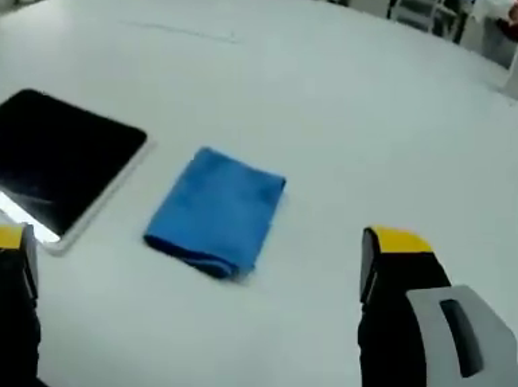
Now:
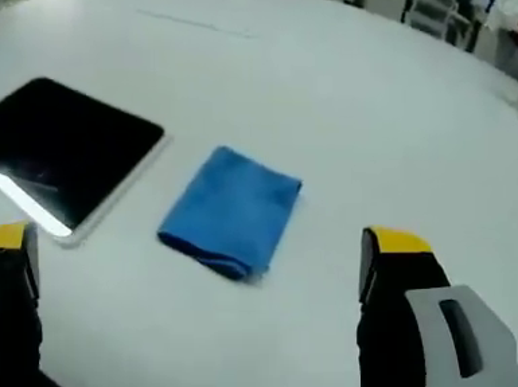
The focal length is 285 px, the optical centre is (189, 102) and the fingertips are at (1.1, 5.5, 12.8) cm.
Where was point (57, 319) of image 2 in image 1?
[51, 323]
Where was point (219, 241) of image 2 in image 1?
[205, 241]
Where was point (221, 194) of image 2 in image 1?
[204, 194]
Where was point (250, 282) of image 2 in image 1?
[237, 281]
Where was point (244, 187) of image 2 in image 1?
[228, 187]
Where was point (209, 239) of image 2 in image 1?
[194, 240]
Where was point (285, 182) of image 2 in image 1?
[269, 179]
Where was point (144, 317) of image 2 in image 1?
[133, 319]
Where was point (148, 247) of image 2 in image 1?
[135, 250]
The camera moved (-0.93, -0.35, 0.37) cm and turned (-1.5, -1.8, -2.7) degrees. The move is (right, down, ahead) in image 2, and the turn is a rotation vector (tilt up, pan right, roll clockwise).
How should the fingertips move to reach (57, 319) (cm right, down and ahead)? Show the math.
In image 1: (51, 323)
Lens distortion: too large to triangulate
Estimated depth ≈ 13.6 cm
Right of the camera ≈ -9.0 cm
Down from the camera ≈ 14.8 cm
Offset = (right, down, depth) − fingertips = (-9.0, 14.8, 13.6) − (1.1, 5.5, 12.8) = (-10.1, 9.3, 0.8) cm
Between the fingers? no
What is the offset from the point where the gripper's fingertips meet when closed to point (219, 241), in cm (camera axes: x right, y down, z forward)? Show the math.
In image 1: (205, 241)
Lens distortion: too large to triangulate
Estimated depth ≈ 18.4 cm
Right of the camera ≈ 2.2 cm
Down from the camera ≈ 9.9 cm
Offset = (right, down, depth) − fingertips = (2.2, 9.9, 18.4) − (1.1, 5.5, 12.8) = (1.1, 4.4, 5.6) cm
Between the fingers? no
